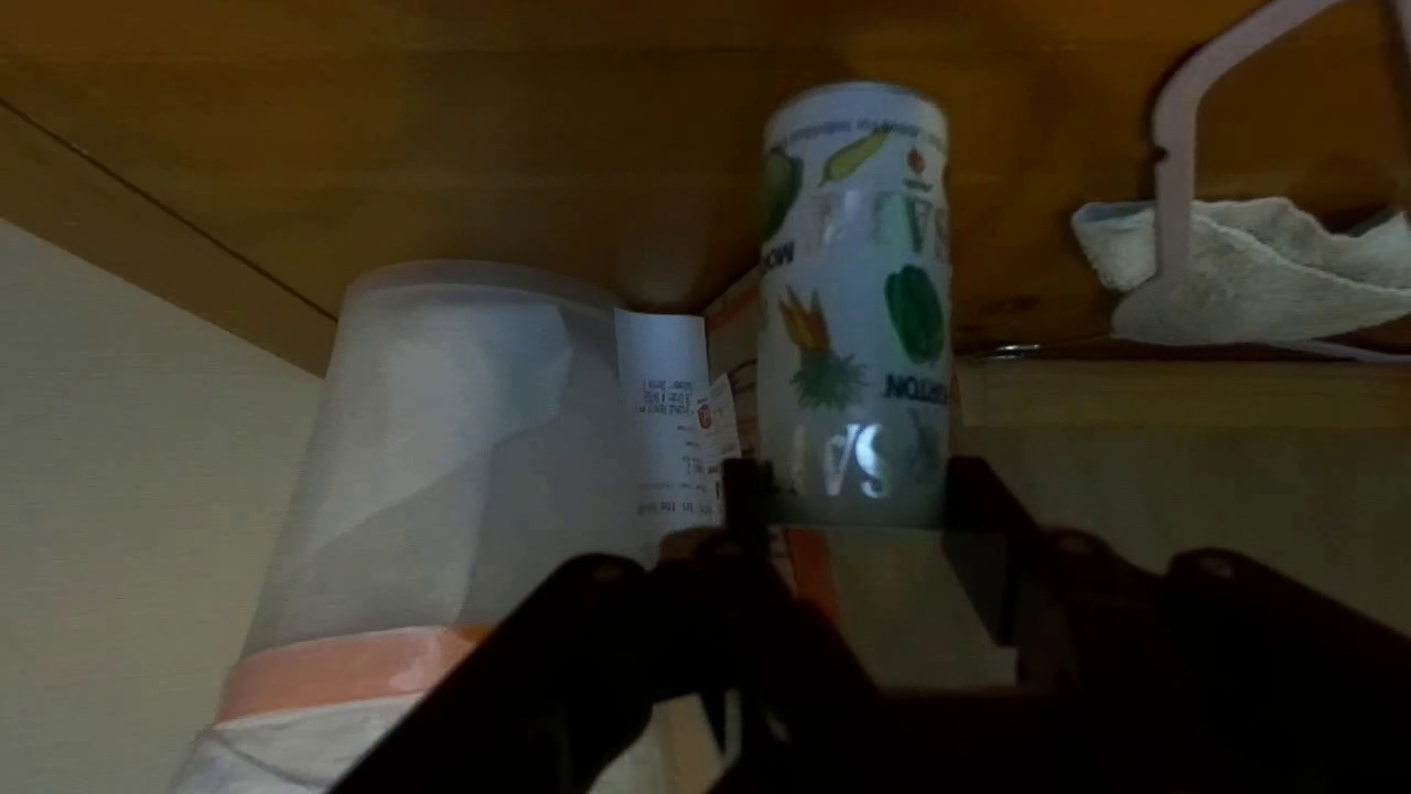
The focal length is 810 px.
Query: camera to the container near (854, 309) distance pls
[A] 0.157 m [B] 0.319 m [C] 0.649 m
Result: [A]
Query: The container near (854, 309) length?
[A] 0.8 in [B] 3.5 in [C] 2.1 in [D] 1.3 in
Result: [B]
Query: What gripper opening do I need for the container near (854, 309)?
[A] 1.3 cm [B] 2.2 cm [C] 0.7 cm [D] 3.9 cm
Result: [D]
